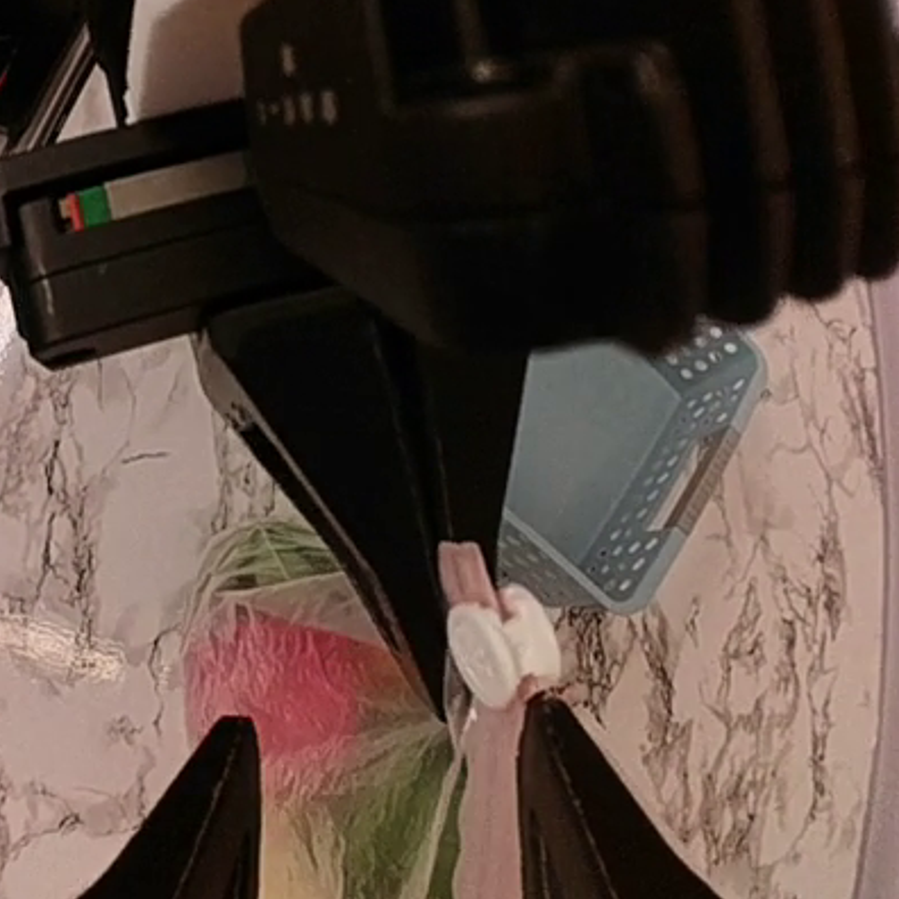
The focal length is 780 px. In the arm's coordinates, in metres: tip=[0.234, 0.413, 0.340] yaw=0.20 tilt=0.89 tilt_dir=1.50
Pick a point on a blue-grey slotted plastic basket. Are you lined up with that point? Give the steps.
Blue-grey slotted plastic basket: pixel (627, 437)
Spot straight below the gripper: (190, 678)
Error right in the image ≈ 0.282 m
Error up in the image ≈ 0.151 m
Image right, in the arm's axes = (cos(yaw), sin(yaw)) = (cos(0.20), sin(0.20)) = (0.980, 0.199)
Image up, in the arm's axes = (-sin(yaw), cos(yaw)) = (-0.199, 0.980)
Move = error right * image right + error up * image up = 0.282 * (0.980, 0.199) + 0.151 * (-0.199, 0.980) = (0.246, 0.204) m
New position = tip + move = (0.234, 0.413) + (0.246, 0.204) = (0.480, 0.617) m
Length of the move = sqrt(0.246^2 + 0.204^2) = 0.320 m
Lined up (within 0.02 m)? 0.320 >= 0.02, so no
